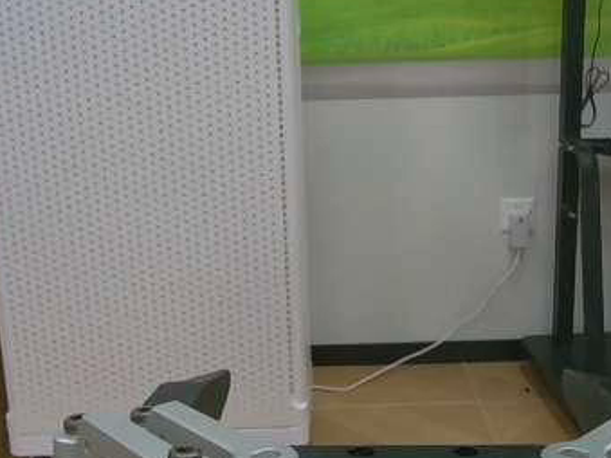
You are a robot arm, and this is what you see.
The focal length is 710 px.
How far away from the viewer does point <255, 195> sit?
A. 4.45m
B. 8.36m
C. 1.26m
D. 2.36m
C.
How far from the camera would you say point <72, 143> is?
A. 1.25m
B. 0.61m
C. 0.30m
A.
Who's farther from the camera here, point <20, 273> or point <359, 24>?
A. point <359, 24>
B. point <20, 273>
A.
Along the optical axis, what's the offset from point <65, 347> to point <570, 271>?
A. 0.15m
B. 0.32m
B.
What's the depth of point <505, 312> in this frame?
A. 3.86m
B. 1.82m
B.
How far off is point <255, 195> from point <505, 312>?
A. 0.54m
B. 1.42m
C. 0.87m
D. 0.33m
C.
